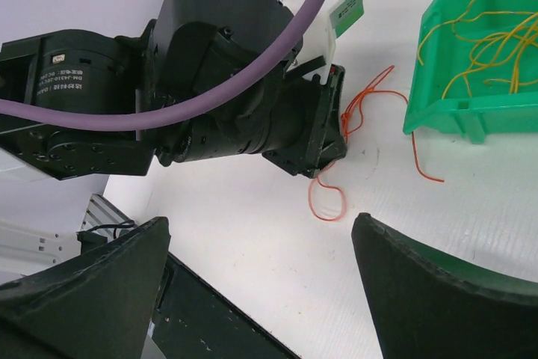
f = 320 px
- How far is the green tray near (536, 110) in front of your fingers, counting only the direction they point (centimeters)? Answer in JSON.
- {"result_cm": 9.2}
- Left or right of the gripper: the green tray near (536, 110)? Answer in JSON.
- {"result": "right"}
